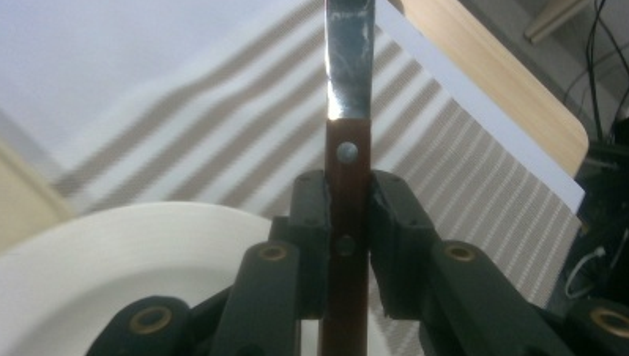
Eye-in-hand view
i need the depth for the mat at (243, 136)
About 227 mm
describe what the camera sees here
A black gripper holds a utensil with a brown handle and shiny metal upper part, above a white plate and a striped mat on a light wood table.
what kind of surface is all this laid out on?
It's a light wood tabletop, partly covered.
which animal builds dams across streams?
the beaver
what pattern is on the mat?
grey and white stripes
